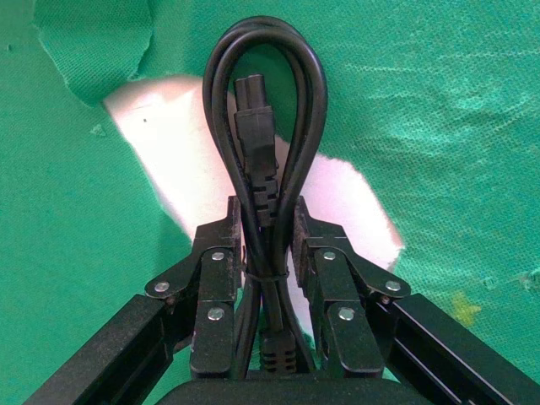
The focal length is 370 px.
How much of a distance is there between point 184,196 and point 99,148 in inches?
2.14

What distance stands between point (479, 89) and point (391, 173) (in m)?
0.044

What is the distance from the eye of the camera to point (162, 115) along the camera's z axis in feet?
0.588

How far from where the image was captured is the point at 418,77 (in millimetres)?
148

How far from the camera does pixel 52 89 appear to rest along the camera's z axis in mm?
189

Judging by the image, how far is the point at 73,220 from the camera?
0.685 feet

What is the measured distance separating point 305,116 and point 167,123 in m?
0.073

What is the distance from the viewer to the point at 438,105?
0.488 ft

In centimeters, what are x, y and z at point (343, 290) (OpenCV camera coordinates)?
(2.1, 2.5, 10.6)

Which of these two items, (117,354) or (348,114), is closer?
(117,354)

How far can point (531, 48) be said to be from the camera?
136mm

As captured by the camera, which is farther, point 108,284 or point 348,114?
point 108,284

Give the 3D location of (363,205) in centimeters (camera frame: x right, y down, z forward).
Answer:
(4.1, 0.1, 16.7)

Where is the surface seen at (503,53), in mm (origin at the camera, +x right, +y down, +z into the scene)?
(85, -55, 140)

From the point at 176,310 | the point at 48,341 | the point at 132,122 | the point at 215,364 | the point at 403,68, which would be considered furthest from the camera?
the point at 48,341

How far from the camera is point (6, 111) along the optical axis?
0.200 meters

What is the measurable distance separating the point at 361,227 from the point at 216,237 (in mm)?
71

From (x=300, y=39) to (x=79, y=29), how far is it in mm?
111

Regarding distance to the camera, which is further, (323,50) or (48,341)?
(48,341)

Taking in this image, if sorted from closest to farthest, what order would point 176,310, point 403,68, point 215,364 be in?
point 215,364 < point 176,310 < point 403,68

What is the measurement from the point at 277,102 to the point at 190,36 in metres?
0.051

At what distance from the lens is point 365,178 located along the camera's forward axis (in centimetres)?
16.3

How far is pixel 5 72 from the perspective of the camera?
0.193 meters
